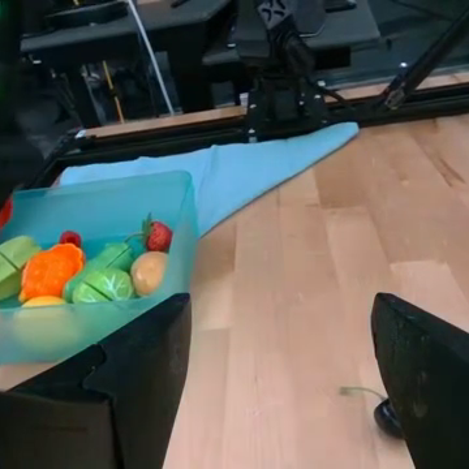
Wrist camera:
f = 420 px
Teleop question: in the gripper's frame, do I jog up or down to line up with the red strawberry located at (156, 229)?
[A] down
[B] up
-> [A]
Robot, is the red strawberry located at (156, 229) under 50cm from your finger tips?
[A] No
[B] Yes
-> [B]
